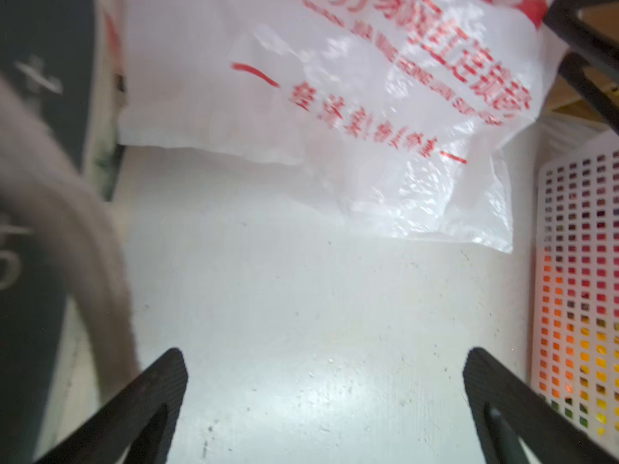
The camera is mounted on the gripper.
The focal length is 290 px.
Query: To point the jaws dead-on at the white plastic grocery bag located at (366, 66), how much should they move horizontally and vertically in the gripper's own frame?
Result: Right by 24 mm, up by 80 mm.
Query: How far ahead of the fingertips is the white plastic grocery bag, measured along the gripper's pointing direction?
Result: Approximately 106 mm.
